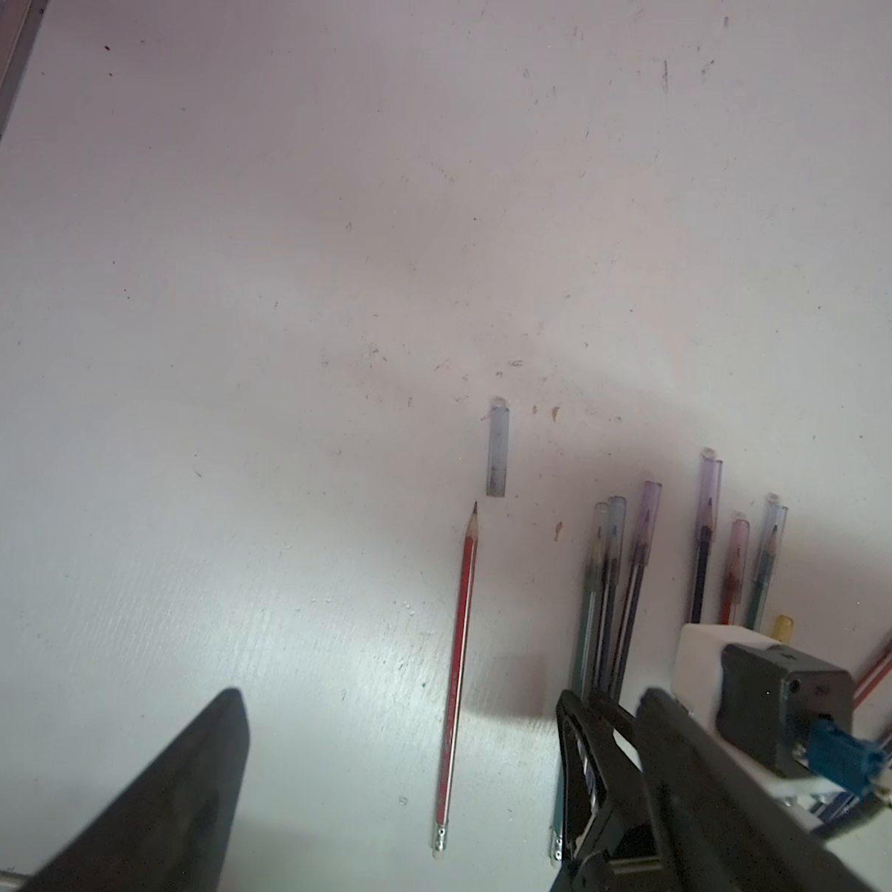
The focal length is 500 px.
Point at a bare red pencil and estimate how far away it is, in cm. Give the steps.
Location: (470, 543)
Edges: (437, 852), (475, 502)
Apparent span = sqrt((475 - 437)**2 + (852 - 502)**2) = 352 px
True span ~ 18.7 cm
Depth = focal length * true span / apparent span = 500 * 18.7 / 352 = 26.6 cm
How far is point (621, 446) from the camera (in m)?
0.297
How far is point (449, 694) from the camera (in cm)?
28.1
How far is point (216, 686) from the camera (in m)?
0.261
